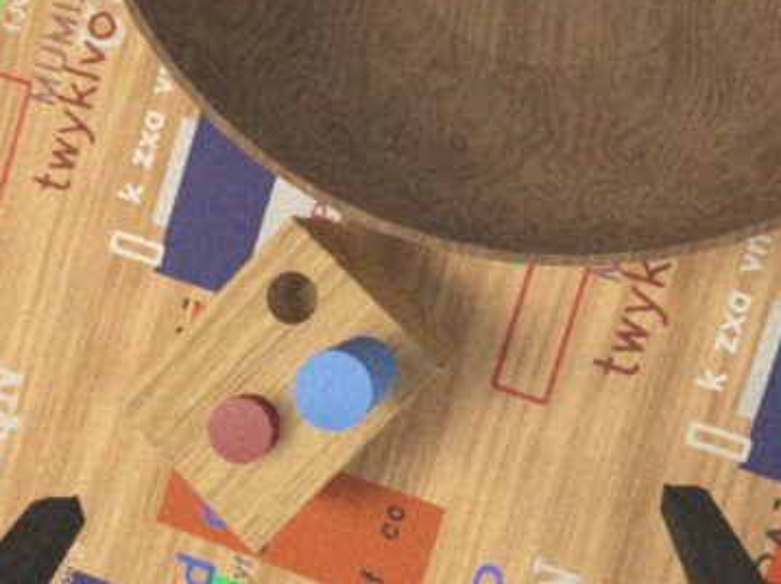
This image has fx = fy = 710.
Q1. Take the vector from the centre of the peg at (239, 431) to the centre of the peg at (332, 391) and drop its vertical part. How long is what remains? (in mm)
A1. 34

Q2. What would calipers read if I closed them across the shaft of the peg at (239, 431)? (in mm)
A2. 17

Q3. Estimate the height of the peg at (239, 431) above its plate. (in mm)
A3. 7

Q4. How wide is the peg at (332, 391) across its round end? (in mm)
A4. 18

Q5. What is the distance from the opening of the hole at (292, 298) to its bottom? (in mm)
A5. 14

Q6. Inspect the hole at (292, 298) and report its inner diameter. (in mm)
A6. 14

